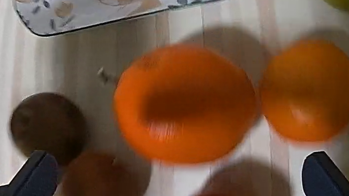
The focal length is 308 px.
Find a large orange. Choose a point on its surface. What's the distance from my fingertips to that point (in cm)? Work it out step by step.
Where the fingertips would meet: pixel (181, 152), depth ≈ 12.9 cm
Large orange: pixel (184, 103), depth ≈ 15.8 cm
Forward = object depth - fingertip depth = 15.8 - 12.9 = 2.9 cm
Right of the fingertips ≈ 0.2 cm
Down from the fingertips ≈ -1.8 cm
Straight-line distance = √(forward² + right² + down²) = √(2.9² + 0.2² + (-1.8)²) = 3.4 cm
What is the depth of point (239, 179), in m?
0.19
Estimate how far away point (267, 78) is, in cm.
16.6
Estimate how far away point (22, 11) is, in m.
0.27
